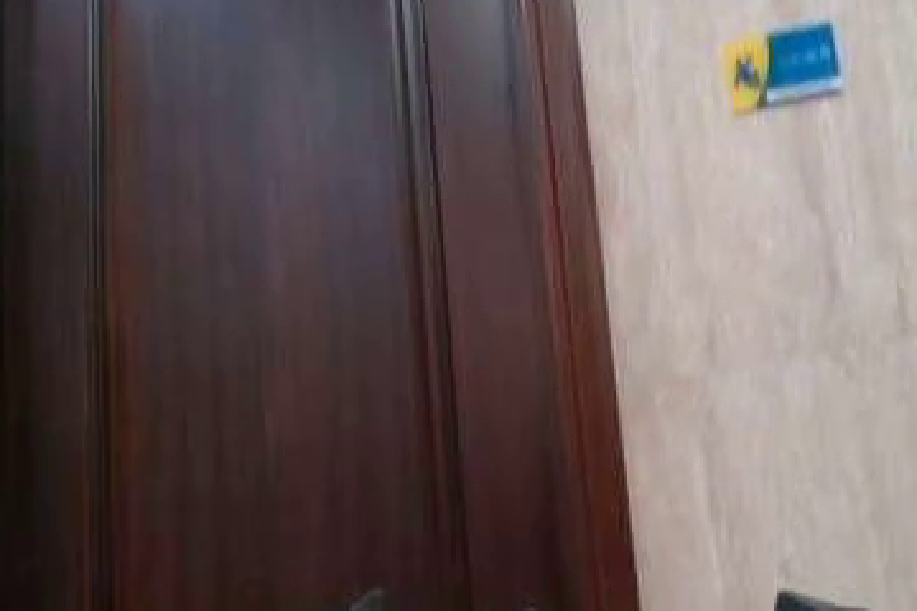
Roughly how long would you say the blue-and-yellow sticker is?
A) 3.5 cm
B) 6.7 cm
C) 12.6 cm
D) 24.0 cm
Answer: C) 12.6 cm
